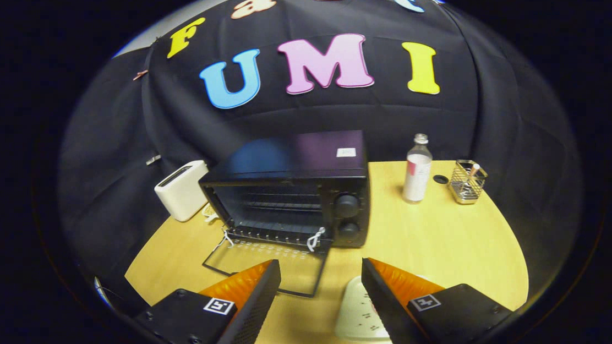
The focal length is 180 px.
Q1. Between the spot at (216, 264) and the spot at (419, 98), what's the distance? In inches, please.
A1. 38.1 in

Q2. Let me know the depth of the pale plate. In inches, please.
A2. 7.2 in

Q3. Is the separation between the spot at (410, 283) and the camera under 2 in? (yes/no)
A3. no

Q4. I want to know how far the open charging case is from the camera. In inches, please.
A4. no open charging case in this image

